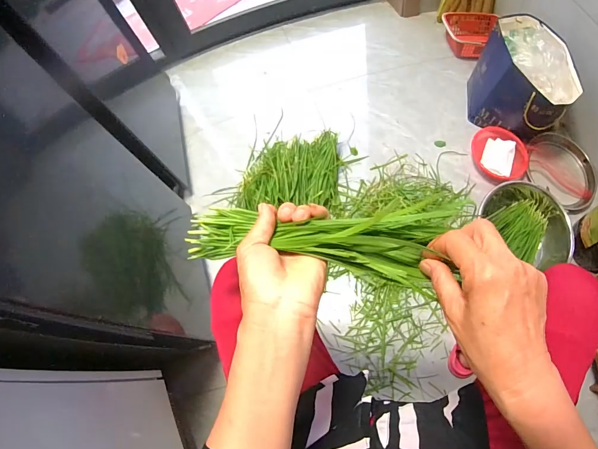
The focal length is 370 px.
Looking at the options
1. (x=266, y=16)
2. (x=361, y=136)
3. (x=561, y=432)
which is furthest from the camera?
(x=266, y=16)

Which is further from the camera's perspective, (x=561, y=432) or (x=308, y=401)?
(x=308, y=401)

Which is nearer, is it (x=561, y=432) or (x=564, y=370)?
(x=561, y=432)

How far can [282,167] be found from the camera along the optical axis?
99.7cm

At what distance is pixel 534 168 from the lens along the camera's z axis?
913 mm

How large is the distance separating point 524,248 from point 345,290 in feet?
1.55

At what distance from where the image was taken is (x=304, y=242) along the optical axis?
317 millimetres

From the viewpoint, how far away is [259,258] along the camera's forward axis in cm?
30.1

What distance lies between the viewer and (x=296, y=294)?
0.927 feet

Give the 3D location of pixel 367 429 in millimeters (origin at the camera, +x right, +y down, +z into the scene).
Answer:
(84, 256, 401)

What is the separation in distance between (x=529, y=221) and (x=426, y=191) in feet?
0.97

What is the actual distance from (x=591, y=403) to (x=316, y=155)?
1.08m

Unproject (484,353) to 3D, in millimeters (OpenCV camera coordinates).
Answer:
(126, 85, 212)

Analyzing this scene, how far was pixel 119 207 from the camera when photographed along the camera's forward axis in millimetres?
1031

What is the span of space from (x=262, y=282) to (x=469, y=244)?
161 millimetres

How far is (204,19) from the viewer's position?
1410 millimetres

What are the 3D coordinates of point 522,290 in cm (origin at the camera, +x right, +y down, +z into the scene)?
(15.3, 4.2, 21.3)

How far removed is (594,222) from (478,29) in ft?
2.81

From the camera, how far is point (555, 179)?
0.89 m

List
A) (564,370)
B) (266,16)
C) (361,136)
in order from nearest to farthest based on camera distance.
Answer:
1. (564,370)
2. (361,136)
3. (266,16)

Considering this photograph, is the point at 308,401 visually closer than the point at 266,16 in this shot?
Yes

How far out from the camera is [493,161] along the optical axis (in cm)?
91.4

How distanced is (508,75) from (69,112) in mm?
1435
